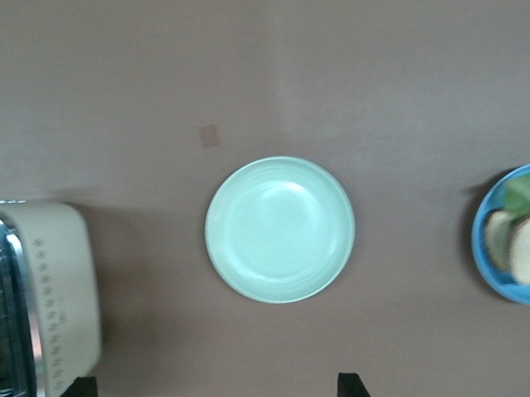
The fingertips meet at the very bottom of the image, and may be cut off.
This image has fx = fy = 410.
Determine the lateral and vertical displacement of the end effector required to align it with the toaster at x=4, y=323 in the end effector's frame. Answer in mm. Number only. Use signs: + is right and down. [-229, 49]
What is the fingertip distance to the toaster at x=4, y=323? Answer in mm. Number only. 329
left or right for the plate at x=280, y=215 right
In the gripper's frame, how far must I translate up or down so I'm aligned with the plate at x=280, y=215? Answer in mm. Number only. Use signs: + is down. -49
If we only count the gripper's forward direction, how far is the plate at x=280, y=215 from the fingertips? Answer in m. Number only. 0.404
